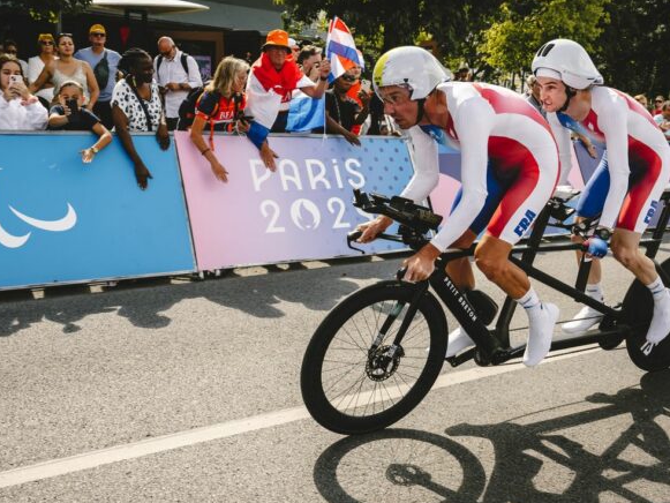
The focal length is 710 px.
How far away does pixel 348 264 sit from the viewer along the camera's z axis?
7.98 metres

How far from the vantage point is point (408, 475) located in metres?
3.20

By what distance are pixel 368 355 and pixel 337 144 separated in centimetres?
530

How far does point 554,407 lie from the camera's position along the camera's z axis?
4.06 m

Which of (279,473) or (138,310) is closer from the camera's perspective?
(279,473)

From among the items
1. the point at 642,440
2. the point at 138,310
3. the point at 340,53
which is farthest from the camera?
the point at 340,53

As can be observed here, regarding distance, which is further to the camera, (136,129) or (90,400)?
(136,129)

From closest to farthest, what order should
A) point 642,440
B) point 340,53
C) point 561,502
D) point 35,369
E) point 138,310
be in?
point 561,502, point 642,440, point 35,369, point 138,310, point 340,53

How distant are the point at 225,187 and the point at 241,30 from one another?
19.9m

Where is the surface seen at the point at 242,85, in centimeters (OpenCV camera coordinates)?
(-100, -180, 768)

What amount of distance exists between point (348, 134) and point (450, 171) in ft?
5.40

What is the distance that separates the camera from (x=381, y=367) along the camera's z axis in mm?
3534

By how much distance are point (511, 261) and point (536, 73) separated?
1237mm

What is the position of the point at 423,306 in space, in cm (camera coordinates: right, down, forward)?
(44, 27, 355)

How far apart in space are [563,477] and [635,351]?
1.58 metres

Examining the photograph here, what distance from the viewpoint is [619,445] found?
11.8 ft

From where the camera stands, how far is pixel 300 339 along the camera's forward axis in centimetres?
519

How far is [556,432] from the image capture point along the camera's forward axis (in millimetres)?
3740

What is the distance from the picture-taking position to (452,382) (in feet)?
14.3

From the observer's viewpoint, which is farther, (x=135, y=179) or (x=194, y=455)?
(x=135, y=179)

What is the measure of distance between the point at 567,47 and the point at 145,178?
170 inches

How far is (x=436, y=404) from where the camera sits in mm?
3999

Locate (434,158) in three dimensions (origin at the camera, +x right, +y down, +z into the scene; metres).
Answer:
(0.56, -0.52, 3.98)
